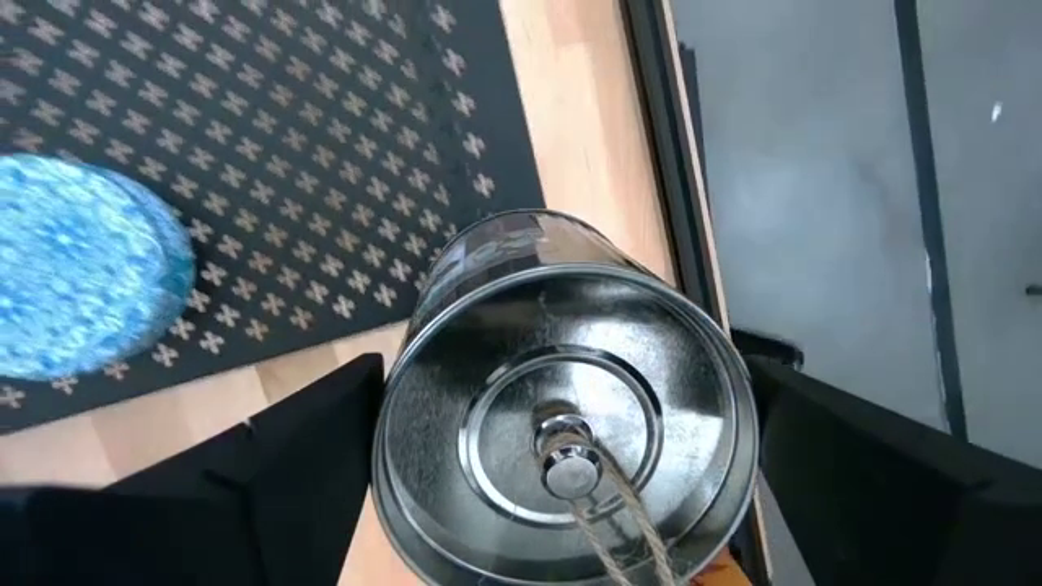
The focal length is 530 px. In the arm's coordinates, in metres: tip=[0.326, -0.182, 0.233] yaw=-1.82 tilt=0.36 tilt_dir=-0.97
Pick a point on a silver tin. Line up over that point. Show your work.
Silver tin: at (551, 334)
Going straight down, the gripper lands at: (571, 384)
Gap right in the picture ≈ -0.007 m
Gap up in the picture ≈ 0.013 m
Picture right, in the arm's axes = (cos(yaw), sin(yaw)) = (cos(-1.82), sin(-1.82)) = (-0.247, -0.969)
Picture up, in the arm's axes = (-sin(yaw), cos(yaw)) = (0.969, -0.247)
Move = gap right * picture right + gap up * picture up = -0.007 * (-0.247, -0.969) + 0.013 * (0.969, -0.247) = (0.014, 0.004) m
Target = tip + move = (0.326, -0.182) + (0.014, 0.004) = (0.340, -0.178) m
Distance to move = sqrt(0.014^2 + 0.004^2) = 0.015 m
Lined up before the move (within 0.02 m)? 0.015 < 0.02, so yes
